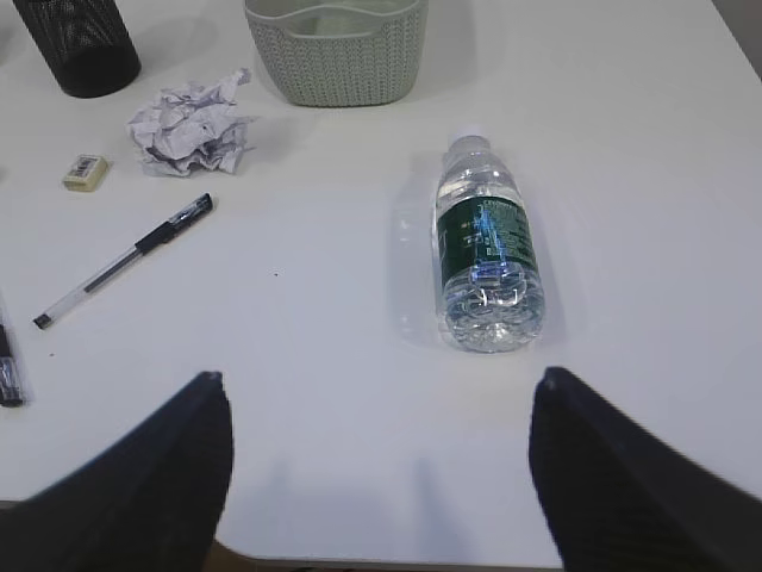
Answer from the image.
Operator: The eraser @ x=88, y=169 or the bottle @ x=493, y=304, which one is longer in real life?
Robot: the bottle
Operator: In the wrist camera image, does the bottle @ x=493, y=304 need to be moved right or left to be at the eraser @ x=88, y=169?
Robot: left
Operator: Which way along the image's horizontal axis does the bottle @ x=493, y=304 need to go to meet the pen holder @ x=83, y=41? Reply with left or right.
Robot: left
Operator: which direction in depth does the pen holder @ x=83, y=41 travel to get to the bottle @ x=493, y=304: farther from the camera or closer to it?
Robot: closer
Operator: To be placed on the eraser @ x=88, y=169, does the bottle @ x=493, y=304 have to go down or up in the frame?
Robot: up
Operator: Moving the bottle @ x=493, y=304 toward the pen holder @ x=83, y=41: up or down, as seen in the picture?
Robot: up
